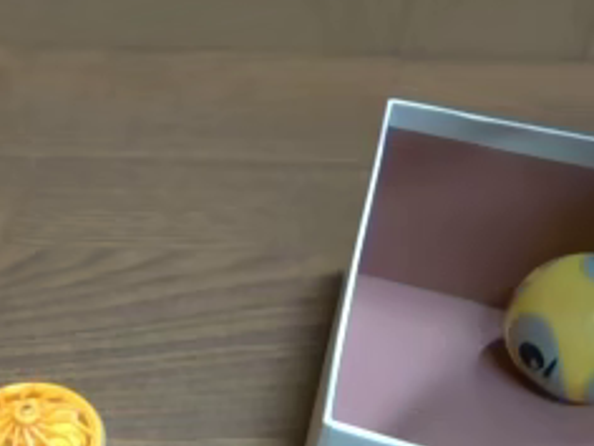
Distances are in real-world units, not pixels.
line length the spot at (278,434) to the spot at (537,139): 15.7 cm.
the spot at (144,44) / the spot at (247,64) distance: 7.7 cm.
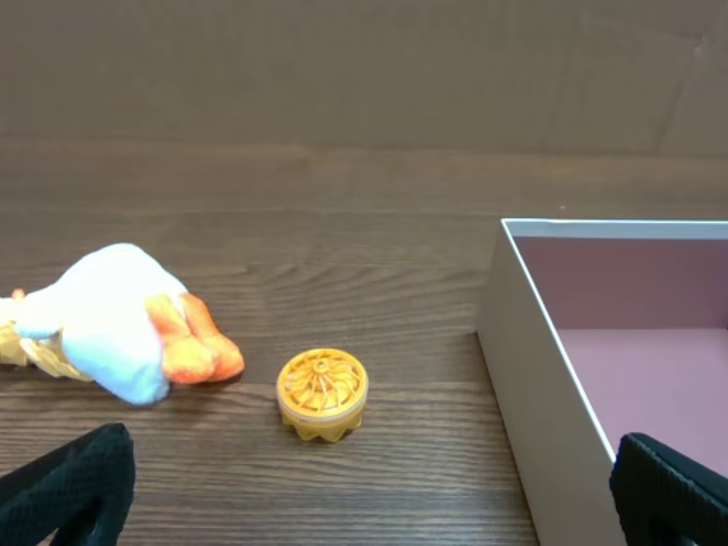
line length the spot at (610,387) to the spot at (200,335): 25.4 cm.
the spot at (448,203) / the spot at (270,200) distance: 17.7 cm.
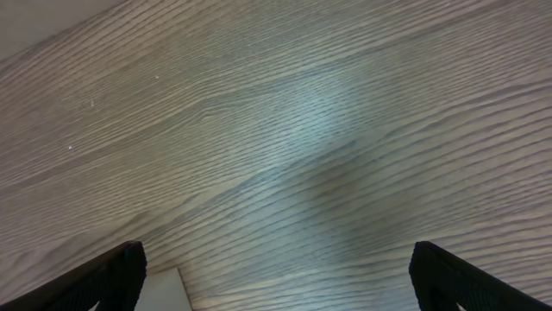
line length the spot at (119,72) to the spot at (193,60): 9.9 cm.
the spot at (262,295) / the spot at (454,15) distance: 36.1 cm.
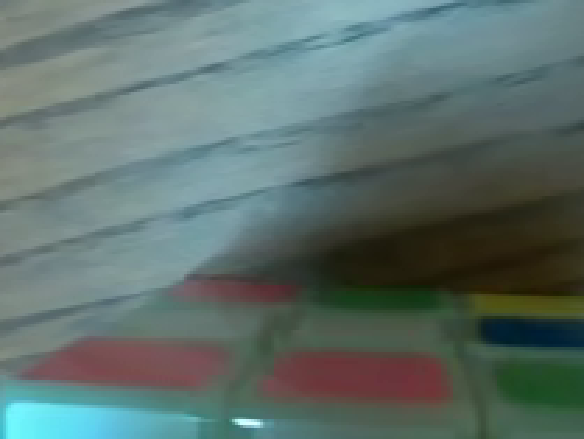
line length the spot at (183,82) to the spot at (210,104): 0.5 cm.
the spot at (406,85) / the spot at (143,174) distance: 3.7 cm.
